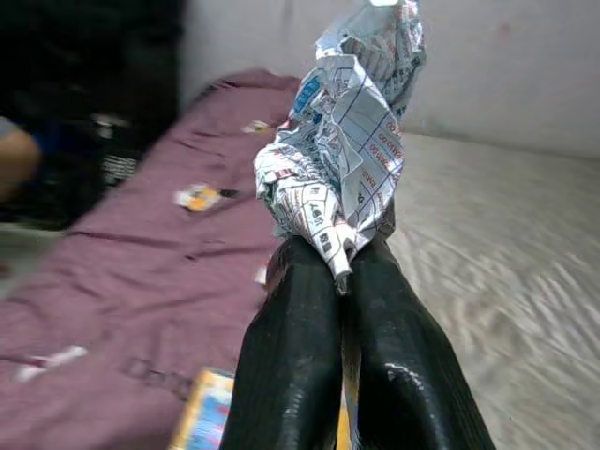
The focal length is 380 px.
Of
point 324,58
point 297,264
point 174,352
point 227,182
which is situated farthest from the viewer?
point 227,182

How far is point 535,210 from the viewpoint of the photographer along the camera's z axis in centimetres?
98.3

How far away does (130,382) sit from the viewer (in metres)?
0.406

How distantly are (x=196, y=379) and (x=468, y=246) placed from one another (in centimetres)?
62.2

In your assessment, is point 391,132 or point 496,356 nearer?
point 391,132

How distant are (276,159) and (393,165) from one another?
0.035 metres

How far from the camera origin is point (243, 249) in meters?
0.670

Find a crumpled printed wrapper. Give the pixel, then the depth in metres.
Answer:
(342, 141), 0.091 metres

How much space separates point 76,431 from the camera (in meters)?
0.360

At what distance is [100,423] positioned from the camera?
0.371 m

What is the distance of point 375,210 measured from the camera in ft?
0.281

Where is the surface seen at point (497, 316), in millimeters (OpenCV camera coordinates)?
(334, 158, 641)

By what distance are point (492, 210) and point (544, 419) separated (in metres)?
0.568

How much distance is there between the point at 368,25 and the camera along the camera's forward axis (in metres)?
0.097

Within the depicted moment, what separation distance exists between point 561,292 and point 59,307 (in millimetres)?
847

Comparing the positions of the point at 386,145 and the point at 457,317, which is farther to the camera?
the point at 457,317

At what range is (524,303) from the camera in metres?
0.676

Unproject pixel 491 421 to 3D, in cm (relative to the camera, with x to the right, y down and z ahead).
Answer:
(24.3, 25.2, 48.0)
